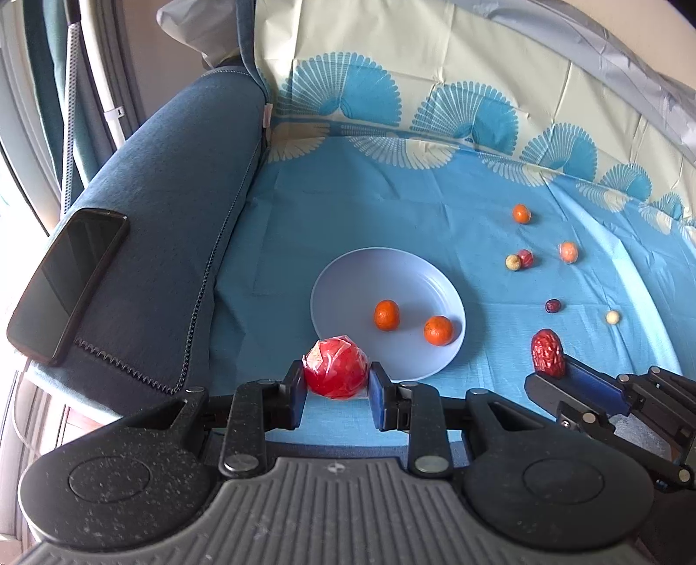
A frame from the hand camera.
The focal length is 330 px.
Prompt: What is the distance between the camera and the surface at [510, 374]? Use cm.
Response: It's 37.4 cm away.

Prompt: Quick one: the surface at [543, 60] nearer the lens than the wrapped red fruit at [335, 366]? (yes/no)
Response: no

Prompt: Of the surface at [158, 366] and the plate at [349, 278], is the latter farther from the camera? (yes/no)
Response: yes

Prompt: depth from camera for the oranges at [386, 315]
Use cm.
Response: About 38.1 cm from the camera.

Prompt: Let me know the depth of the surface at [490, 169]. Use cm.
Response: Approximately 65.0 cm.

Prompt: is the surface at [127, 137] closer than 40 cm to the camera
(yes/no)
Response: no

